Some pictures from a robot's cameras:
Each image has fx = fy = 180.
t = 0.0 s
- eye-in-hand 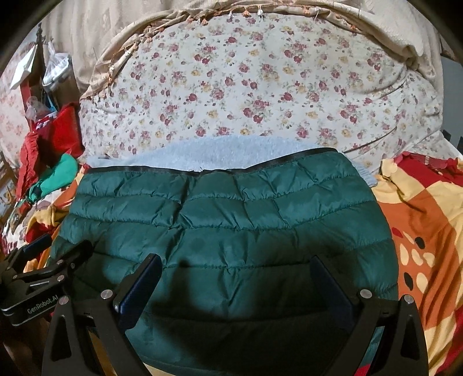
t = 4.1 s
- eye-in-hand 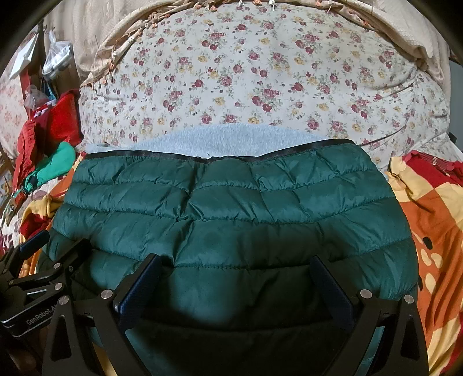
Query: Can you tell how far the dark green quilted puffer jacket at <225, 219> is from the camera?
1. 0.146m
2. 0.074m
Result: 1.
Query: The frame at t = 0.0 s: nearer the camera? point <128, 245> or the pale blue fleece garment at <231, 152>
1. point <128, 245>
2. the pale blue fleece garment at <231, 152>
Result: 1.
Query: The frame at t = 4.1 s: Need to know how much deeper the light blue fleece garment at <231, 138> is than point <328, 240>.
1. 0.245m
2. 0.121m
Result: 1.
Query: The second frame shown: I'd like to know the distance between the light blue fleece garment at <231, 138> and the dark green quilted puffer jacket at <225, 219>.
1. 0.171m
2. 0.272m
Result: 2.
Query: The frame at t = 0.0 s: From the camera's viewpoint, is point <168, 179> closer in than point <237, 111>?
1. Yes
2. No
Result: 1.
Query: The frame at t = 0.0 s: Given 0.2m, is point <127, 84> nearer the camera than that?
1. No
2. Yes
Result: 1.
